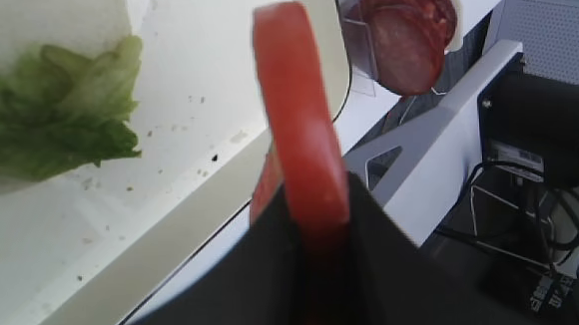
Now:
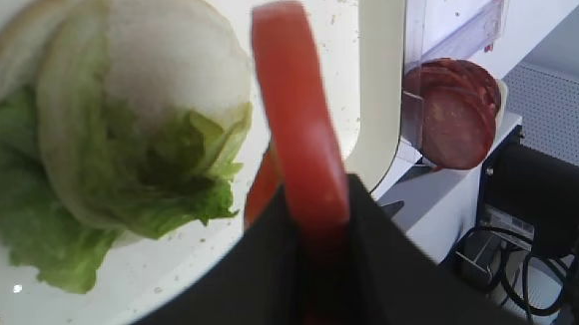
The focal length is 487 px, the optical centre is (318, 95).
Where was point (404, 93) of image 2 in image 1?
[344, 19]
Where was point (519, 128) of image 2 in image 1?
[520, 55]
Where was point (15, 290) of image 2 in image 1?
out of view
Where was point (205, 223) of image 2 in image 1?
[98, 164]
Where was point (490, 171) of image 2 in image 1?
[487, 104]
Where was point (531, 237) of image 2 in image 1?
[541, 169]
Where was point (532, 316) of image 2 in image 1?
[556, 251]
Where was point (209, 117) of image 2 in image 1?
[79, 52]
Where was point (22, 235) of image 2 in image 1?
out of view
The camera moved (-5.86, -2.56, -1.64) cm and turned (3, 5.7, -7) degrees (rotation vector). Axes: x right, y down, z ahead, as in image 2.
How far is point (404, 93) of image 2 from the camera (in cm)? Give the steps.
In image 1: (344, 19)
Lens distortion: small
Without the rotation = (344, 19) rotated by (-3, -5.7, 7) degrees = (303, 46)
Parallax in x = 303 - 404 = -101 px
Pixels from centre = 303 - 318 = -15 px
Depth = (focal length * move right - pixels from centre * move ahead) / parallax = (487 * (-5.86) - (-15) * (-1.64)) / (-101) = (-2853.82 - 24.6) / (-101) = -2878.42 / (-101) = 28.5 cm
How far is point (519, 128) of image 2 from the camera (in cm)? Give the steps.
In image 1: (520, 55)
Lens distortion: small
Without the rotation = (520, 55) rotated by (-3, -5.7, 7) degrees = (467, 103)
Parallax in x = 467 - 519 = -52 px
Pixels from centre = 467 - 318 = 149 px
Depth = (focal length * move right - pixels from centre * move ahead) / parallax = (487 * (-5.86) - 149 * (-1.64)) / (-52) = (-2853.82 - (-244.36)) / (-52) = -2609.46 / (-52) = 50.2 cm
